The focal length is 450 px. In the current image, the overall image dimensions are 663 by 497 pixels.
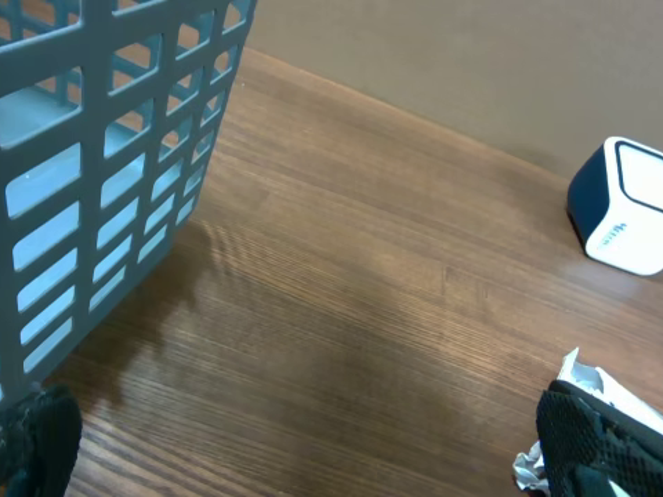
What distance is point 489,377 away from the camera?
31.0cm

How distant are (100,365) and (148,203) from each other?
9.8 centimetres

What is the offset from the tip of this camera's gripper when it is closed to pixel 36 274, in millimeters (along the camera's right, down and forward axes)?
(-87, -26, 40)

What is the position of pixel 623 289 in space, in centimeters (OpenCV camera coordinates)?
(28.6, 4.0, 44.8)

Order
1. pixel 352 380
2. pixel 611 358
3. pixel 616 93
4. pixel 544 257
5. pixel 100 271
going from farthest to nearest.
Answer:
pixel 616 93
pixel 544 257
pixel 611 358
pixel 352 380
pixel 100 271

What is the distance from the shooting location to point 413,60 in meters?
0.549

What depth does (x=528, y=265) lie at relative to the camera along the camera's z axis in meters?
0.424

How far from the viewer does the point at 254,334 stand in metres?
0.272

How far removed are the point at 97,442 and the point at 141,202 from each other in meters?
0.115

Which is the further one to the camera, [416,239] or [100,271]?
[416,239]

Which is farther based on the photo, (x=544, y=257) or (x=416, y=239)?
(x=544, y=257)

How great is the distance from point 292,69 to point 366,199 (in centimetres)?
25.0

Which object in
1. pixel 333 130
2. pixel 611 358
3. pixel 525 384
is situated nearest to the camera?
pixel 525 384

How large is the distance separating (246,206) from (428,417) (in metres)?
0.203

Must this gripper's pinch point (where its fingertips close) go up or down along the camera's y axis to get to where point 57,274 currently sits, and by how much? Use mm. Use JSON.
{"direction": "up", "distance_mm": 25}

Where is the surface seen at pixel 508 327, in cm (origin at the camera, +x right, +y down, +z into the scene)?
(13.8, 6.2, 35.4)

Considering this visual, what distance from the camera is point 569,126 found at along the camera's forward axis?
1.850ft

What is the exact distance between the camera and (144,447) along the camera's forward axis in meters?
0.207

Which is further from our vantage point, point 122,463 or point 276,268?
point 276,268

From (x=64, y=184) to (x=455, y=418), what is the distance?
24.8cm

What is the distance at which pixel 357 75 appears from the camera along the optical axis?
0.573 meters

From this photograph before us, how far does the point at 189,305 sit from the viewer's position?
0.892 feet

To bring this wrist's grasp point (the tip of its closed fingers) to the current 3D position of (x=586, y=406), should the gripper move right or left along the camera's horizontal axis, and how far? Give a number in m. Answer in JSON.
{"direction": "right", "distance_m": 0.051}

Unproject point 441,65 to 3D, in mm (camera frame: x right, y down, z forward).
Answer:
(132, -222, 548)

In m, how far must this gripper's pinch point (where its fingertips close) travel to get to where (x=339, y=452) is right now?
0.162

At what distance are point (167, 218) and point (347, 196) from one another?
0.208 metres

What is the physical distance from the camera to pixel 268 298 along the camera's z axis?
0.296 metres
